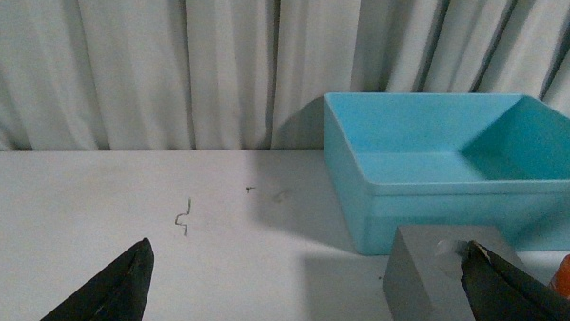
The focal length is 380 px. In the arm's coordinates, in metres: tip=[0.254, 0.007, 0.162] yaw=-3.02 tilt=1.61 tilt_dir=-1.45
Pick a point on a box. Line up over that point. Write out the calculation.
Box: pixel (417, 198)
Where the gripper would land: below the image
Gap right in the image ≈ 0.146 m
Gap up in the image ≈ 0.233 m
Image right, in the arm's axes = (cos(yaw), sin(yaw)) = (cos(-3.02), sin(-3.02)) = (-0.993, -0.121)
Image up, in the arm's axes = (-sin(yaw), cos(yaw)) = (0.121, -0.993)
Move = gap right × image right + gap up × image up = 0.146 × (-0.993, -0.121) + 0.233 × (0.121, -0.993) = (-0.117, -0.249) m
Goal = tip + move = (0.254, 0.007) + (-0.117, -0.249) = (0.137, -0.242) m
Distance to move = √((-0.117)² + (-0.249)²) = 0.275 m
Lined up already (within 0.02 m)? 0.275 ≥ 0.02, so no
